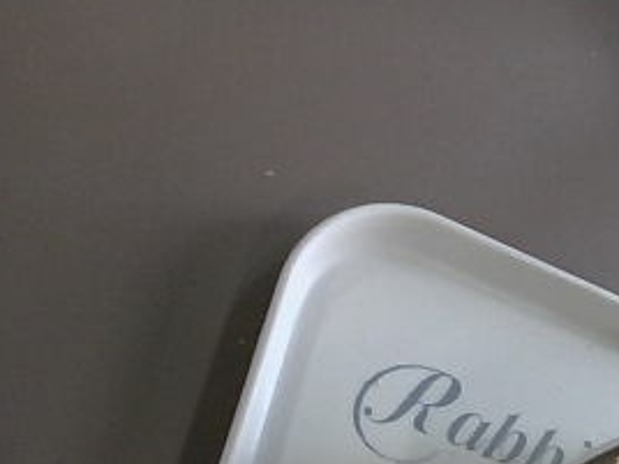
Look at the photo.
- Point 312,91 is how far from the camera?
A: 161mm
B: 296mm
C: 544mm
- B
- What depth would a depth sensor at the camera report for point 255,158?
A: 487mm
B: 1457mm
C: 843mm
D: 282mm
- D
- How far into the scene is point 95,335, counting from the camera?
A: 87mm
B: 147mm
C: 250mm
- C
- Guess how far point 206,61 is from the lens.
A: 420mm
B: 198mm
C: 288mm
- C
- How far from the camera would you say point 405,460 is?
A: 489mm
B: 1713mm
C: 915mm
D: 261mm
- D
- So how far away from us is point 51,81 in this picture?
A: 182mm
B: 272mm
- B
